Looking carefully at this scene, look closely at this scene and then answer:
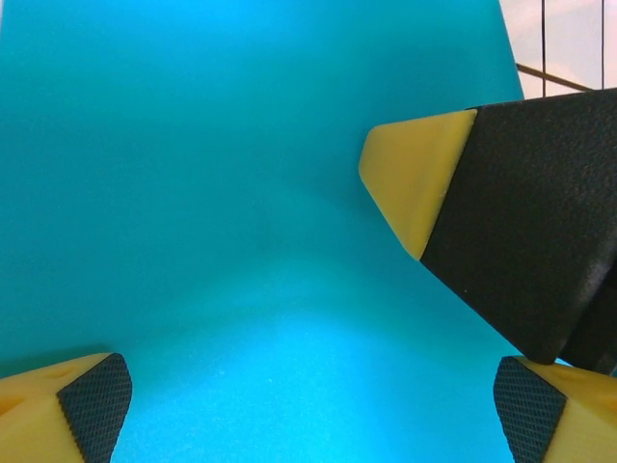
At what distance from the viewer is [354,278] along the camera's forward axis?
140 millimetres

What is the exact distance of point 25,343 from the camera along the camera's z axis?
0.277 ft

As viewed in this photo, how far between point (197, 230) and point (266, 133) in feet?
0.121

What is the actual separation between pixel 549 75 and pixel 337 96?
17.7 centimetres

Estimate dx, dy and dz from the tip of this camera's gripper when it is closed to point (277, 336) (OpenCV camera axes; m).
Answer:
(-0.011, -0.001, 0.029)

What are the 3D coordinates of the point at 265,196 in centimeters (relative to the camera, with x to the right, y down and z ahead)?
(-1.3, -1.2, 11.8)

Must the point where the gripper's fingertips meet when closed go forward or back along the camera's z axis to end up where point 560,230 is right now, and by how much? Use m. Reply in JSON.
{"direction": "back", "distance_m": 0.020}

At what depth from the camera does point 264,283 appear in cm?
11.9

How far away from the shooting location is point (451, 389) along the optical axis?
17.7cm

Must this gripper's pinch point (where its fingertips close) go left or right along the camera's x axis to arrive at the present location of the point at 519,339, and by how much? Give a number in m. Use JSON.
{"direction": "right", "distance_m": 0.045}

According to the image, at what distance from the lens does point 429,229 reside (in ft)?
0.293

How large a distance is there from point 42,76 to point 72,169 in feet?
0.069

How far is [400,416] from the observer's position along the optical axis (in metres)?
0.158

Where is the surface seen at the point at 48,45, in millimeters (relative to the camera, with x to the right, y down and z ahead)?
(-58, -42, 85)

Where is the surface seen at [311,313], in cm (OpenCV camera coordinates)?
(0.2, 2.7, 13.0)

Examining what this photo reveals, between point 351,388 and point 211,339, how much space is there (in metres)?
0.061

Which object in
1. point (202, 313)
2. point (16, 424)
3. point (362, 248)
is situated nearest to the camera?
point (16, 424)

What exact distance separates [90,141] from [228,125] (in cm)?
3.6

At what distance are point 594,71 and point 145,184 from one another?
12.73 inches

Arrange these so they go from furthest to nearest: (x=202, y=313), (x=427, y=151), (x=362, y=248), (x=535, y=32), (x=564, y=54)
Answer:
(x=564, y=54) → (x=535, y=32) → (x=362, y=248) → (x=202, y=313) → (x=427, y=151)

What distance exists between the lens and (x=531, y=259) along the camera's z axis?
0.255ft

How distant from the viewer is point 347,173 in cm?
13.7

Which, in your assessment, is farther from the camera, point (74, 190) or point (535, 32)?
point (535, 32)

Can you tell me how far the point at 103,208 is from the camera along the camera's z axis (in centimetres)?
9.3

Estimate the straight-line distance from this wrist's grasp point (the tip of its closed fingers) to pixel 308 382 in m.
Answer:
0.040

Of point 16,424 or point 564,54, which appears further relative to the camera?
point 564,54
